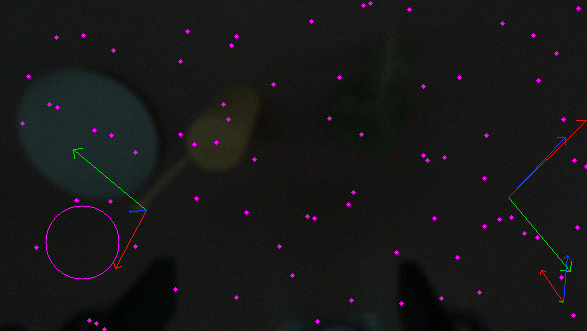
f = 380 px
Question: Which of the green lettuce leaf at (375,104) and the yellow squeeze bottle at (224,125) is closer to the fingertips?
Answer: yellow squeeze bottle

